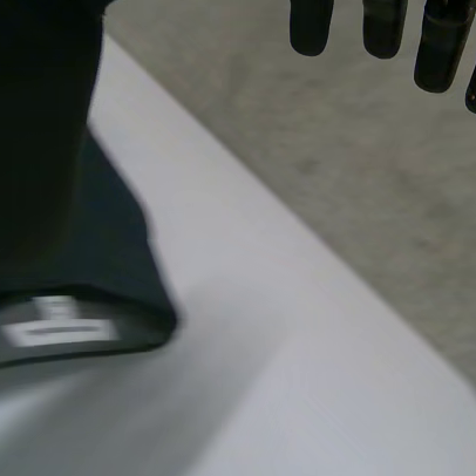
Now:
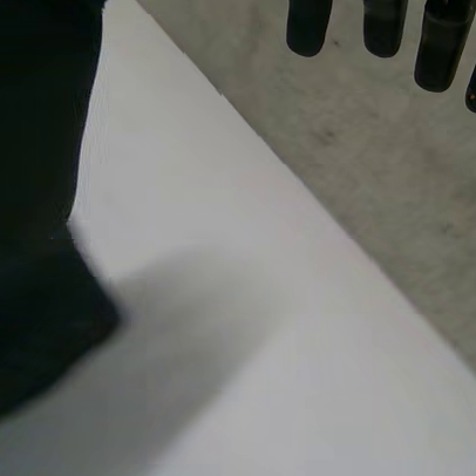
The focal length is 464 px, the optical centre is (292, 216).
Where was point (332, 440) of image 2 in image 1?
[321, 450]
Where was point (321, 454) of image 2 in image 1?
[311, 463]
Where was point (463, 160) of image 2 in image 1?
[434, 181]
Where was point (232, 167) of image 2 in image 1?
[224, 206]
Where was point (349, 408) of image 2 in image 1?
[337, 420]
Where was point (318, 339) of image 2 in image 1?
[307, 360]
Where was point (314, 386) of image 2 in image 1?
[304, 404]
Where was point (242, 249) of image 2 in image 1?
[235, 286]
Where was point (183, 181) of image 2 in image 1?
[180, 230]
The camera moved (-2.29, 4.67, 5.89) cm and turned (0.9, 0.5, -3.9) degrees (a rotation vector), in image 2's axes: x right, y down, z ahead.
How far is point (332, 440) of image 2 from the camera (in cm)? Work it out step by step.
In image 1: (321, 450)
Lens distortion: small
Corrected for the turn = (321, 450) rotated by (-0.9, -0.5, 3.9) degrees = (301, 460)
Parallax in x = 301 - 332 = -31 px
Pixels from centre = 301 - 292 = 9 px
Depth = (focal length * move right - pixels from centre * move ahead) / parallax = (464 * (-2.29) - 9 * 5.89) / (-31) = (-1062.56 - 53.01) / (-31) = -1115.57 / (-31) = 36.0 cm
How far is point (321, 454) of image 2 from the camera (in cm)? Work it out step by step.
In image 1: (311, 463)
Lens distortion: small
Corrected for the turn = (311, 463) rotated by (-0.9, -0.5, 3.9) degrees = (290, 473)
Parallax in x = 290 - 321 = -31 px
Pixels from centre = 290 - 292 = -2 px
Depth = (focal length * move right - pixels from centre * move ahead) / parallax = (464 * (-2.29) - (-2) * 5.89) / (-31) = (-1062.56 - (-11.78)) / (-31) = -1050.78 / (-31) = 33.9 cm
